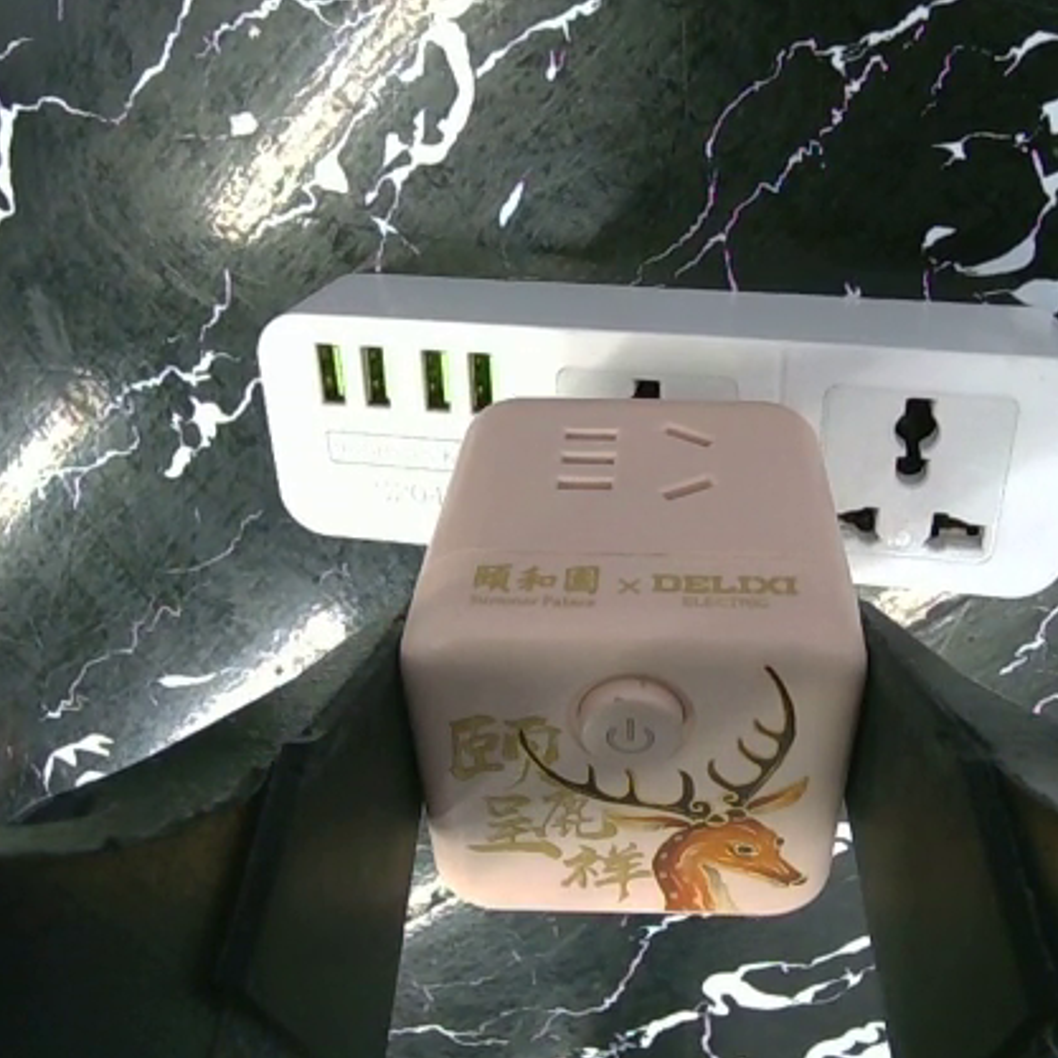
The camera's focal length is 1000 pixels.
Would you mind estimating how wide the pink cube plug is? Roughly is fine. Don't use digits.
Fifty-four millimetres

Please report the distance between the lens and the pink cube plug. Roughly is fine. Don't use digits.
One hundred fourteen millimetres

